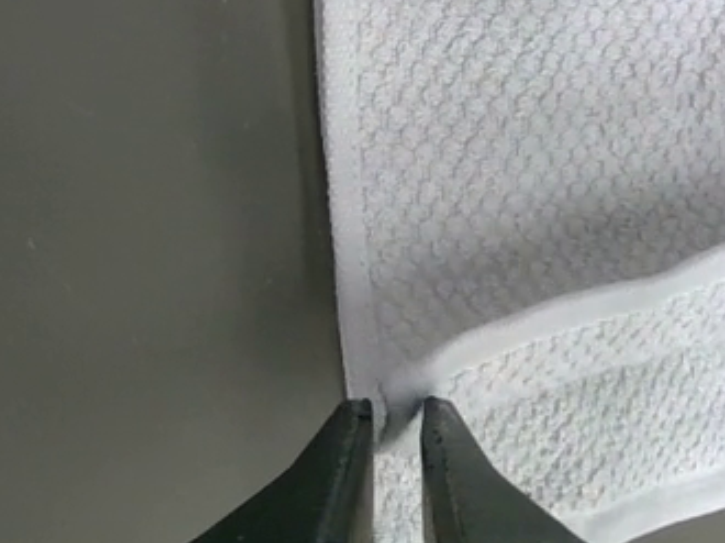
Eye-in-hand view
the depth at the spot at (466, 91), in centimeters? about 17.2 cm
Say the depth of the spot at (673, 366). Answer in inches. about 8.1 in
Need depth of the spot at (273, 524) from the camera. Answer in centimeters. about 9.0 cm
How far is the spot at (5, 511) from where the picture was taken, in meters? about 0.165 m
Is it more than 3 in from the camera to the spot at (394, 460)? yes
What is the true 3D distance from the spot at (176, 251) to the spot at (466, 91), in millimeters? about 65 mm
